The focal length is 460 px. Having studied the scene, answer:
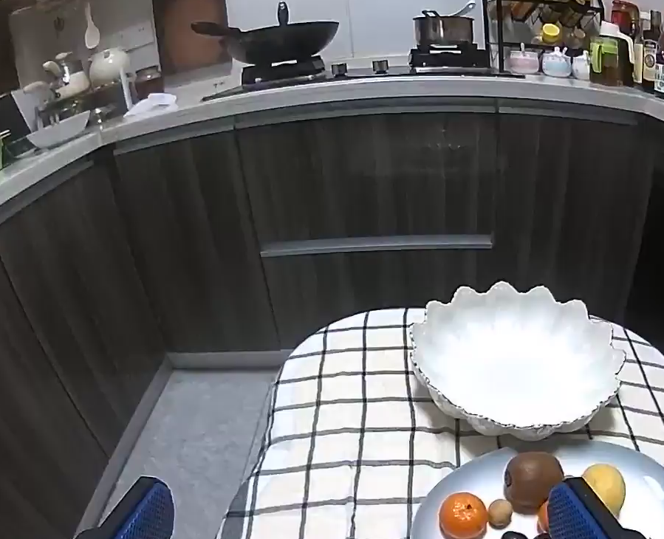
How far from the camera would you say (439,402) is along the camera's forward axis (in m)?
0.49

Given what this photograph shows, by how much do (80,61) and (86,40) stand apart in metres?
0.09

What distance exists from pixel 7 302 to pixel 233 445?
27.41 inches

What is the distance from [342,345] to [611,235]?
81.2 cm

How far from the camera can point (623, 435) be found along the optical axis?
17.82 inches

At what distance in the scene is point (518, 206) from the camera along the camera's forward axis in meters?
1.03

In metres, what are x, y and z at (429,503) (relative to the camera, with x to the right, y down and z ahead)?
(0.097, 0.231, 0.401)

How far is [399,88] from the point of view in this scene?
92.6 centimetres

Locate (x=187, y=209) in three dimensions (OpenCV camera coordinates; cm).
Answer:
(-37.3, -16.5, 114.1)

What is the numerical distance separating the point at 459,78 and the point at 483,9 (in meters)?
0.62

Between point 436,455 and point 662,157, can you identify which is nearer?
point 436,455

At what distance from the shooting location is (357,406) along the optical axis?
0.57 m

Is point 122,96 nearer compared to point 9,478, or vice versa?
point 9,478

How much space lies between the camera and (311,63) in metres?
1.16

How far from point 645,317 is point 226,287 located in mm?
1130

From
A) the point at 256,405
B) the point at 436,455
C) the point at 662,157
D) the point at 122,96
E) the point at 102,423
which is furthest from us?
the point at 122,96

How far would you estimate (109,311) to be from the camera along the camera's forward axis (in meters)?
1.10

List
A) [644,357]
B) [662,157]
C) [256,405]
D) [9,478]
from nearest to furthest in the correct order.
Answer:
[644,357]
[9,478]
[662,157]
[256,405]

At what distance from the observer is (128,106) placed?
54.01 inches

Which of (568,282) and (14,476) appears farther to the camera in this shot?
(568,282)

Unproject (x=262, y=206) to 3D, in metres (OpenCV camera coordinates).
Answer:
(-0.172, -0.160, 1.120)

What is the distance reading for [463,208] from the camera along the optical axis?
1057 millimetres

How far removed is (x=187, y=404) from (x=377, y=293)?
67.0 centimetres
